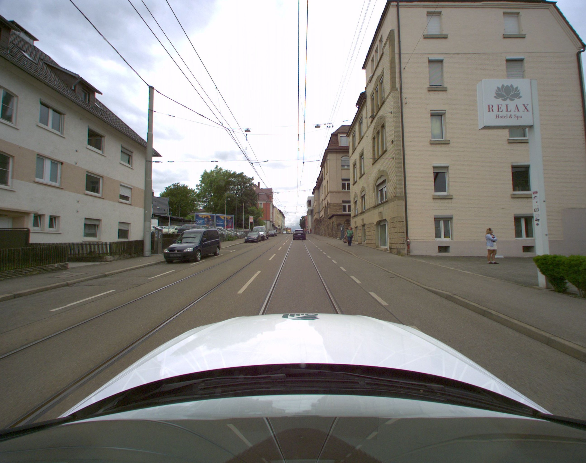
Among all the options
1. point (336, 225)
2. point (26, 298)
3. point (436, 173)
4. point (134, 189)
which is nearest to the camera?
point (26, 298)

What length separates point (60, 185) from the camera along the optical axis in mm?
12264

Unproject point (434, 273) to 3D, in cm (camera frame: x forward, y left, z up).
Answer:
(733, -461, -144)

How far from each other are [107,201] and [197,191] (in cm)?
5479

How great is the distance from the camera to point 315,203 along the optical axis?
67383 mm

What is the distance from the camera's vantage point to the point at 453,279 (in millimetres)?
6470

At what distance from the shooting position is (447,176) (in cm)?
1288

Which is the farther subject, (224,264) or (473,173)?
(473,173)

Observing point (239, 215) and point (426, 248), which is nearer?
point (426, 248)

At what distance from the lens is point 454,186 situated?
12.8 m

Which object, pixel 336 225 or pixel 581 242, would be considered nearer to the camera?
pixel 581 242

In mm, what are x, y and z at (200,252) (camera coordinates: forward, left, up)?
(11690, 5145, -1153)

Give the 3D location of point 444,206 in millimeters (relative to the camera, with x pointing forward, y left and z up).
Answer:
(12699, -8555, 1340)

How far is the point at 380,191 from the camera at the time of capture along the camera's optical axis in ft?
52.6

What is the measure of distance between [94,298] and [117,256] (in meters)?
7.34

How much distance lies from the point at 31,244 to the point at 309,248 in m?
14.7

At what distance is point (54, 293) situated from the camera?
5785 millimetres

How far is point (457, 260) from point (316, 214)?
54784 mm

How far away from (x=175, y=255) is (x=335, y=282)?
827 centimetres

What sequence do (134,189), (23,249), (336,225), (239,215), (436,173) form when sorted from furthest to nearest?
1. (239,215)
2. (336,225)
3. (134,189)
4. (436,173)
5. (23,249)

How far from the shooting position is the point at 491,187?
1275cm

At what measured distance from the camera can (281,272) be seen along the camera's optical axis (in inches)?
316

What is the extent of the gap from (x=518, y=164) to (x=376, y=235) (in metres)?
8.88
